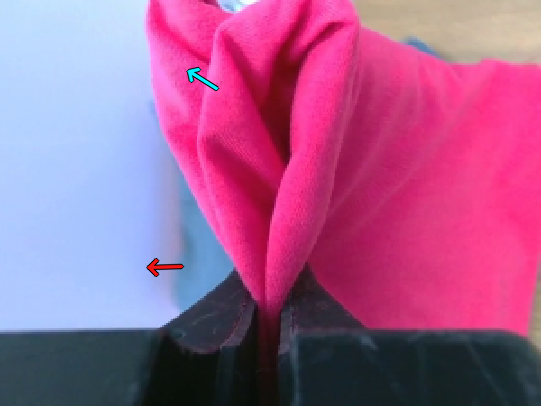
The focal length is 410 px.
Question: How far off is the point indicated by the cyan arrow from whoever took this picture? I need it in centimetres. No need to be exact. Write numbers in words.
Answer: Eleven centimetres

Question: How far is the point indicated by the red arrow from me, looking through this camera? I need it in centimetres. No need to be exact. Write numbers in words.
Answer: Thirty-eight centimetres

